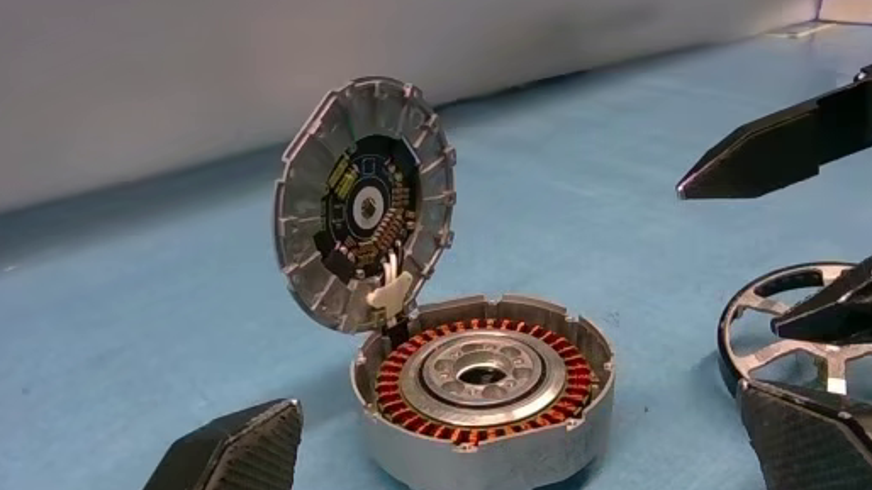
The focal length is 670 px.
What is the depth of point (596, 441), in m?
0.223
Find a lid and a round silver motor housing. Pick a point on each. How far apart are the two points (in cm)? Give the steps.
Lid: pixel (363, 190), depth ~ 23.5 cm
Round silver motor housing: pixel (511, 465), depth ~ 20.7 cm
Offset in the image plane ~ 10.3 cm
Depth offset = 23.5 - 20.7 = 2.8 cm
Total distance = sqrt(offset in the image plane**2 + depth offset**2) = sqrt(10.3**2 + 2.8**2) = 10.7 cm
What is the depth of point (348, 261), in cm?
24.0
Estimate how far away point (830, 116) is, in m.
0.219
